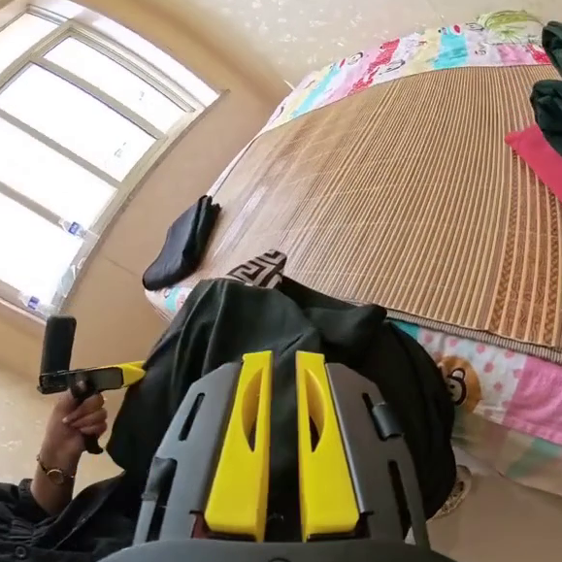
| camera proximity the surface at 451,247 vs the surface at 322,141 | the surface at 451,247 |
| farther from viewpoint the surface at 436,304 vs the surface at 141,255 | the surface at 141,255 |
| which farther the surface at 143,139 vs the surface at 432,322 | the surface at 143,139 |
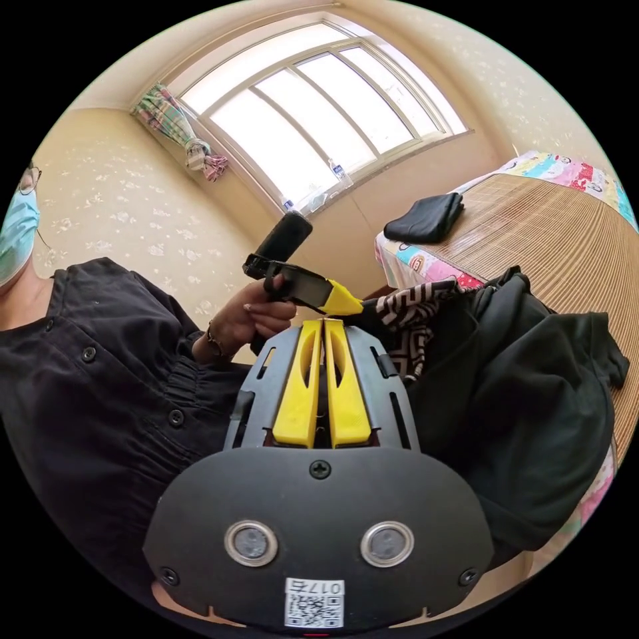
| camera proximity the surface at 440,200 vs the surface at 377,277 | the surface at 440,200 |
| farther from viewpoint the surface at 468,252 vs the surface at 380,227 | the surface at 380,227 |
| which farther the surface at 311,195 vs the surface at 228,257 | the surface at 311,195 |
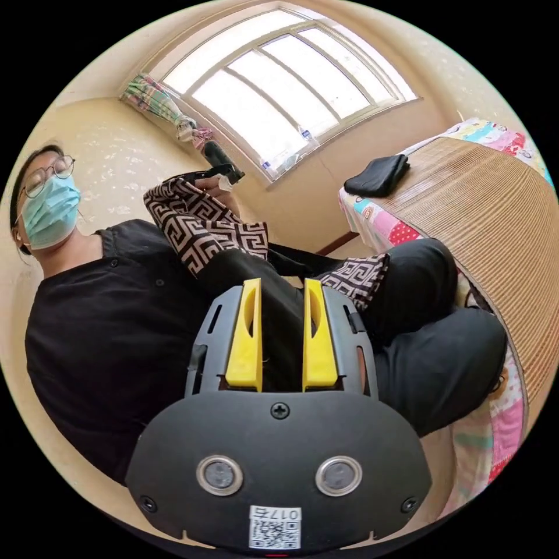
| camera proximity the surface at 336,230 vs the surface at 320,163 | the surface at 320,163 |
